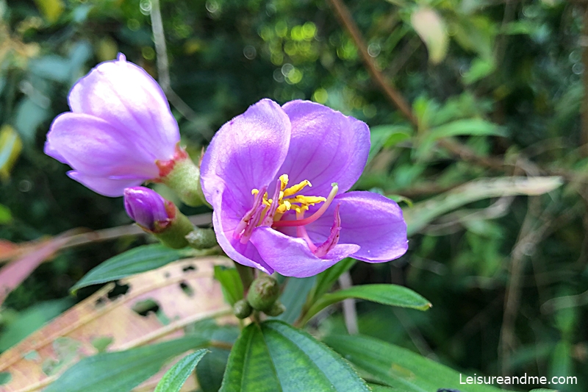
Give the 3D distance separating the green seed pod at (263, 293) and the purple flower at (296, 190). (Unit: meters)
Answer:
0.028
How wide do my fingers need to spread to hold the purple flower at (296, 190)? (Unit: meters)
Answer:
0.054
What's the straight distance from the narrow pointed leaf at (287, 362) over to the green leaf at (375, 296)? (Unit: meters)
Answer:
0.031
